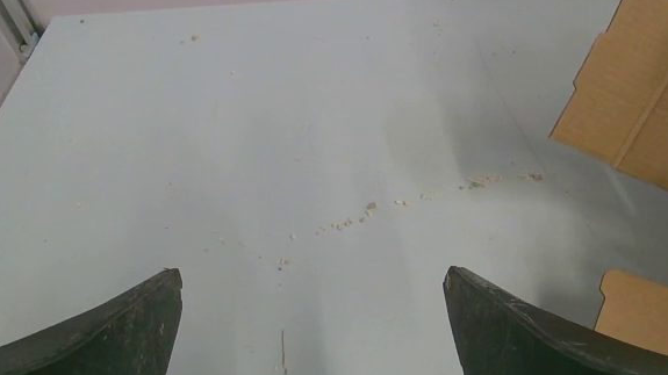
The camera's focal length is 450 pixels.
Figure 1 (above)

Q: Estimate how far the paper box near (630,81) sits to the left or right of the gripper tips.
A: 16.8 centimetres right
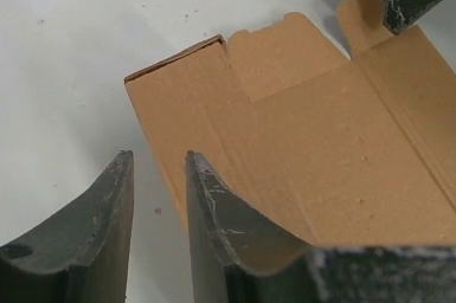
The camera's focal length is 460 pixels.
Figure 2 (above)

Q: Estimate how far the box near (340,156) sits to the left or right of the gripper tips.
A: 11.1 centimetres right
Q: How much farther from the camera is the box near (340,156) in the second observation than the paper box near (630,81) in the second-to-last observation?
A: 5.1 centimetres
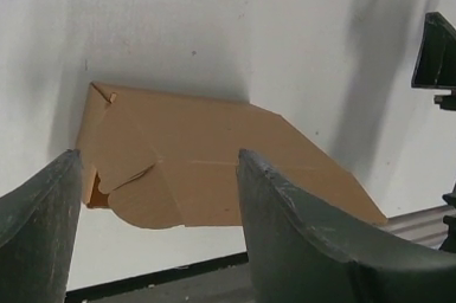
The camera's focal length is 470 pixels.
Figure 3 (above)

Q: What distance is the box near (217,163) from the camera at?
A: 30.9 centimetres
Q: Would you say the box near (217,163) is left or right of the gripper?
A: right
